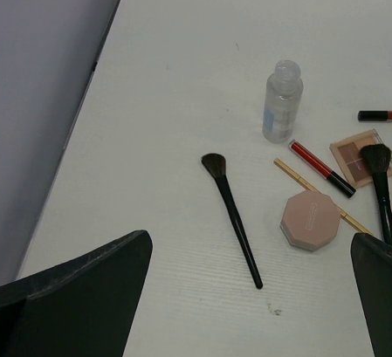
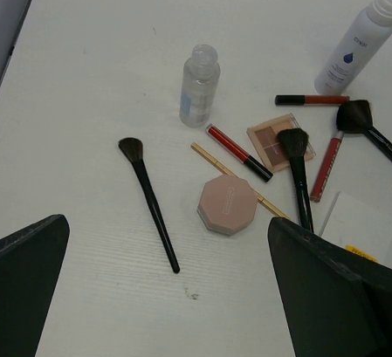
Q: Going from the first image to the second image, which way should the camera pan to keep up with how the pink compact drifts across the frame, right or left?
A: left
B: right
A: A
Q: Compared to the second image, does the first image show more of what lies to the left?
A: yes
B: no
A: A
